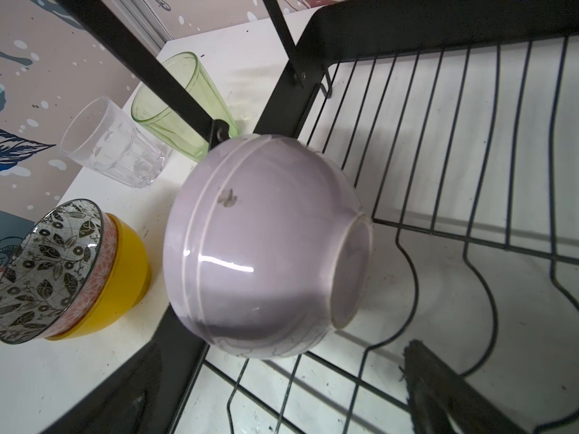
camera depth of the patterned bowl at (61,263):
26cm
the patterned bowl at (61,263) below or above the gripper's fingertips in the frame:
Above
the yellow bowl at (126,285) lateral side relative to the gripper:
Left
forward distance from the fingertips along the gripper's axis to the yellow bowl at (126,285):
11cm
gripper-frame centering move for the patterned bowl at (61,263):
Left: 23cm and down: 7cm
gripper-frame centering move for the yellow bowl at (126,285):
Left: 14cm and down: 7cm
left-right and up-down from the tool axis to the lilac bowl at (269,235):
Left: 0cm and up: 4cm
